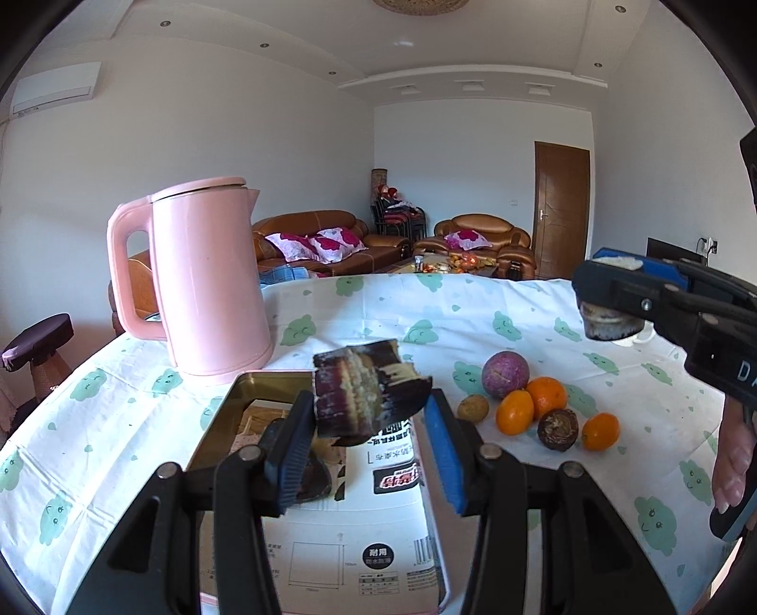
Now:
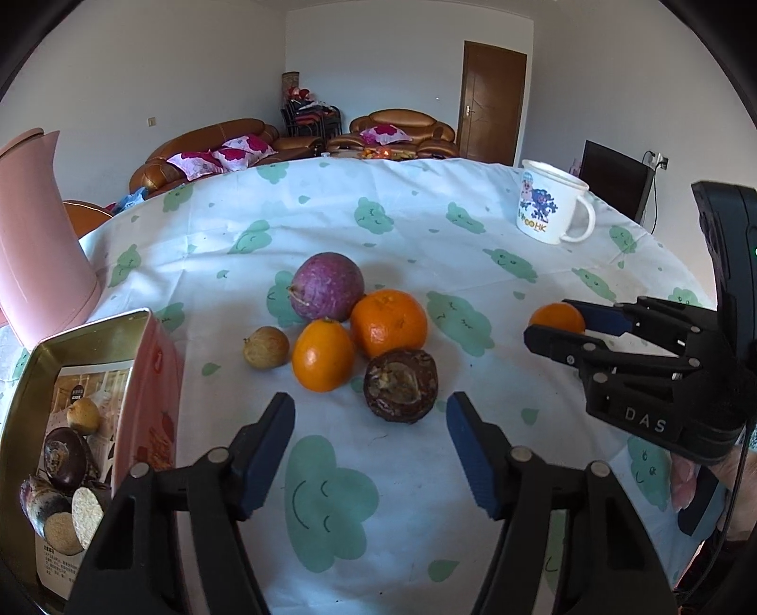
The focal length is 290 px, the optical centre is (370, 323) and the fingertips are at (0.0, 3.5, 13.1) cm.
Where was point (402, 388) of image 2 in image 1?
[564, 427]
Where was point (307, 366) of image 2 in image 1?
[510, 418]
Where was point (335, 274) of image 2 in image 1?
[519, 364]
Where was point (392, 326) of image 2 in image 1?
[553, 396]
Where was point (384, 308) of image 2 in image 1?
[547, 386]
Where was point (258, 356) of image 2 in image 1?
[475, 411]
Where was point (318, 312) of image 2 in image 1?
[508, 388]
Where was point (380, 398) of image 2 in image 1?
[552, 434]
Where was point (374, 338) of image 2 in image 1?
[542, 403]
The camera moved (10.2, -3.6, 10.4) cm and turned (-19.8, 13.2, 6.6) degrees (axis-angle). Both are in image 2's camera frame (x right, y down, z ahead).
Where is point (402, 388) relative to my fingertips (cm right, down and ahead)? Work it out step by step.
Same point in image 1: (564, 427)
Lens distortion: too large to triangulate
Depth ≈ 13.8 cm
Right of the camera = (x − centre x) × depth ÷ focal length = (402 − 370) × 13.8 ÷ 290 = 1.5 cm
Down from the camera = (y − centre y) × depth ÷ focal length = (388 − 323) × 13.8 ÷ 290 = 3.1 cm
Offset = (right, down, depth) − fingertips = (1.5, 3.1, 13.8) − (0.0, 3.5, 13.1) = (1.5, -0.4, 0.7) cm
Would closing now pinch that exact spot? maybe
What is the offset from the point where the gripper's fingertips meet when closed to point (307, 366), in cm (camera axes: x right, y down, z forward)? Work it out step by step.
Same point in image 1: (510, 418)
Lens distortion: too large to triangulate
Depth ≈ 14.5 cm
Right of the camera = (x − centre x) × depth ÷ focal length = (307 − 370) × 14.5 ÷ 290 = -3.1 cm
Down from the camera = (y − centre y) × depth ÷ focal length = (366 − 323) × 14.5 ÷ 290 = 2.1 cm
Offset = (right, down, depth) − fingertips = (-3.1, 2.1, 14.5) − (0.0, 3.5, 13.1) = (-3.1, -1.4, 1.4) cm
Would closing now pinch that exact spot? no
